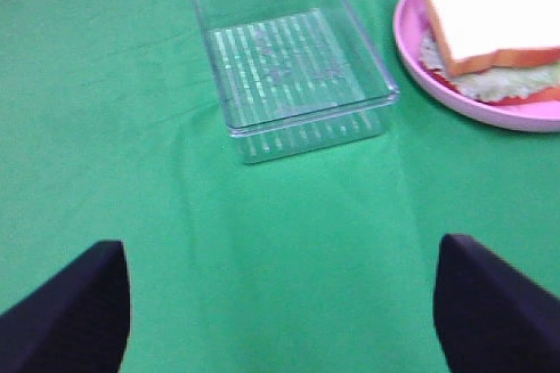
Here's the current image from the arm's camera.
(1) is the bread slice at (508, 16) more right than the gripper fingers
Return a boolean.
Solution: True
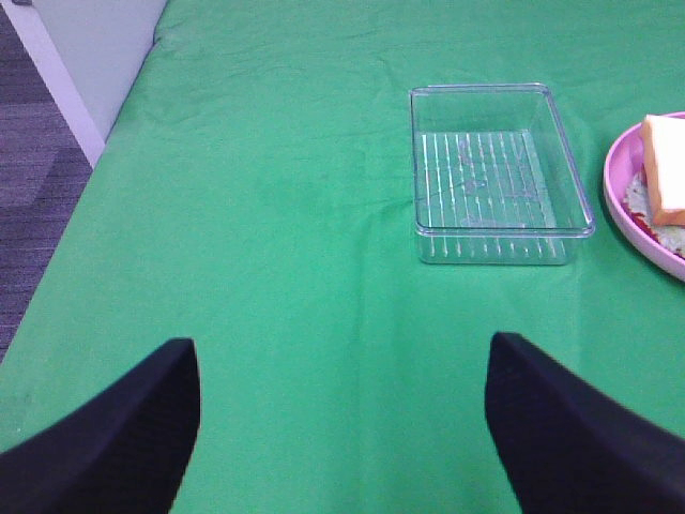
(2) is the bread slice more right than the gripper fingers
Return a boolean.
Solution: True
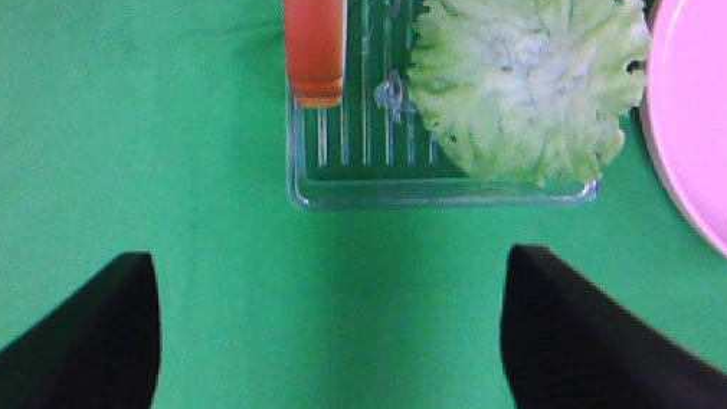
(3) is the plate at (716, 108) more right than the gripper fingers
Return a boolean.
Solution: True
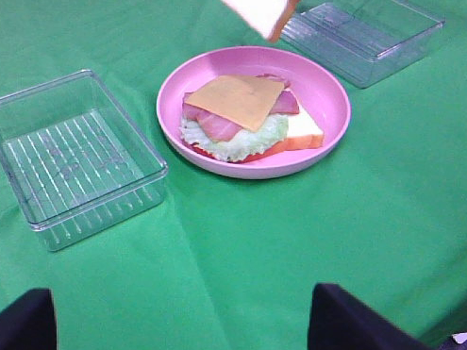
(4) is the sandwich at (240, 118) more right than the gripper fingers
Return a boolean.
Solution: True
